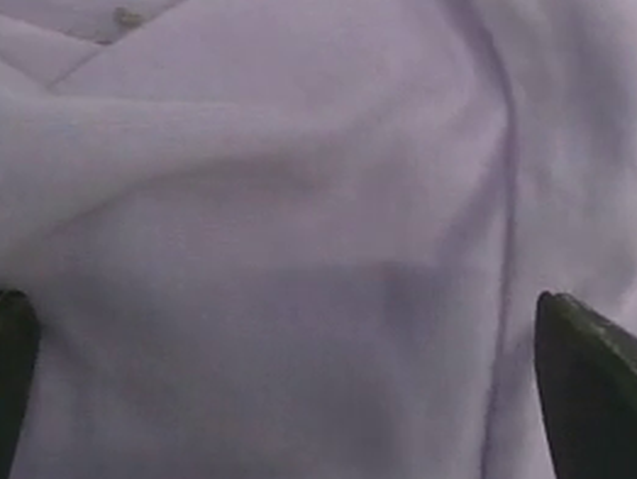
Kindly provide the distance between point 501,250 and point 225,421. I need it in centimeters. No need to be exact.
The distance is about 6 centimeters.
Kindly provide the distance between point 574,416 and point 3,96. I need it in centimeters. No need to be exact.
The distance is about 9 centimeters.
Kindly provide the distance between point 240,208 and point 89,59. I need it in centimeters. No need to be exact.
The distance is about 3 centimeters.
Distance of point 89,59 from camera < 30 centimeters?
Yep
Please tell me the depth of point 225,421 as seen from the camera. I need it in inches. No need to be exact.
Depth: 6 inches.
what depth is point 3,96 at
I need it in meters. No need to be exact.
Roughly 0.14 meters from the viewpoint.
